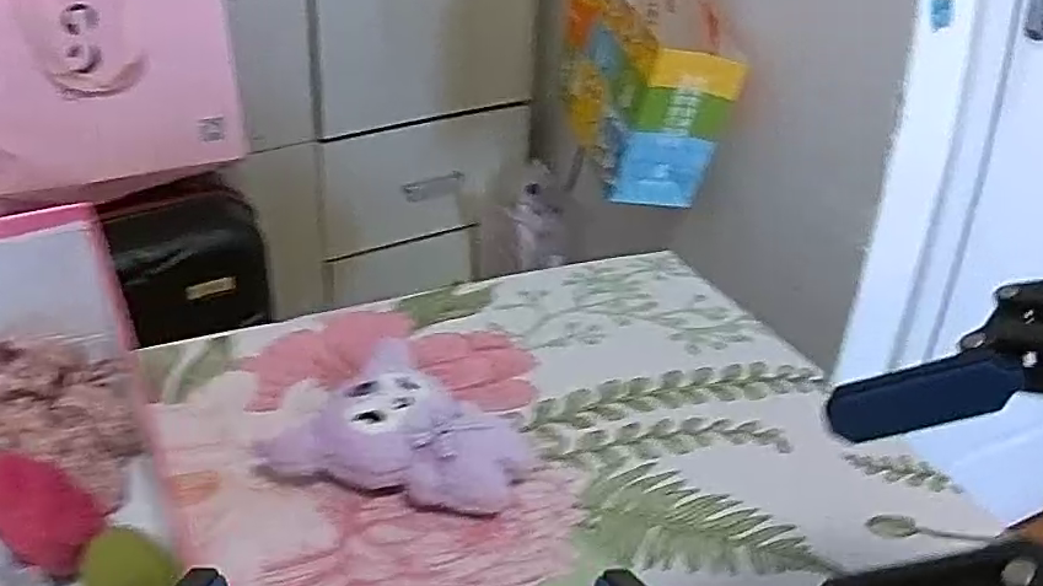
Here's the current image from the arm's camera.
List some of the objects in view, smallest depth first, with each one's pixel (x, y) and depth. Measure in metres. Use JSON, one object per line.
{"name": "purple plush toy", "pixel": [394, 426], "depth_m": 0.429}
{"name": "black suitcase", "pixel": [189, 256], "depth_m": 0.960}

